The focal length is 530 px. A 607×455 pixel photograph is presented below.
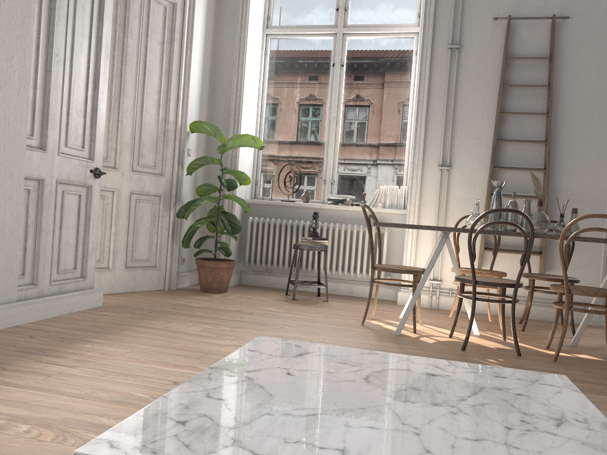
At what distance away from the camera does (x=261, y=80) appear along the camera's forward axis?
598 centimetres

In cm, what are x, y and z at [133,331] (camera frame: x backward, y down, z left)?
(-320, 61, 104)

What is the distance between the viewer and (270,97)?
6002 millimetres

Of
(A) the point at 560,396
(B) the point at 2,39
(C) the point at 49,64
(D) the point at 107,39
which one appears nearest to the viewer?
(A) the point at 560,396

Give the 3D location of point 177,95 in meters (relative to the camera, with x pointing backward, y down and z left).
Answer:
(-4.92, -1.28, 1.18)

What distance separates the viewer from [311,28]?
5.85 m

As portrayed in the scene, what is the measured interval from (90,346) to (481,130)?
12.8 ft

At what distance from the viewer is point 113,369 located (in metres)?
2.42

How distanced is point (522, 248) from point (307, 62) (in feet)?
9.95

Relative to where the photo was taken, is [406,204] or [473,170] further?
[406,204]

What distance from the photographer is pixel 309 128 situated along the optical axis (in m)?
5.90

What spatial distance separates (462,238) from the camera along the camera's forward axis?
5.04m

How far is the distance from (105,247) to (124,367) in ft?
7.26

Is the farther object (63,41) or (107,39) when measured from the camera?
(107,39)

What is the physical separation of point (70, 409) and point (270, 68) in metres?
4.82

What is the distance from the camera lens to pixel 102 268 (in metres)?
4.44

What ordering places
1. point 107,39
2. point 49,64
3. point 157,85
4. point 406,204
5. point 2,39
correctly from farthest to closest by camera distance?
point 406,204 > point 157,85 > point 107,39 > point 49,64 > point 2,39

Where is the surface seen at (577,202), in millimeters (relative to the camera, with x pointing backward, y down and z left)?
(-4804, -272, -2500)

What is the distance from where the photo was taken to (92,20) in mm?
3683

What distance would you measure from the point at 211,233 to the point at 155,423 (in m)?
4.82

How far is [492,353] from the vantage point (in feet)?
10.9

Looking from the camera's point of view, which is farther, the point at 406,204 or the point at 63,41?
the point at 406,204

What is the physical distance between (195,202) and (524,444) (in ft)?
14.0
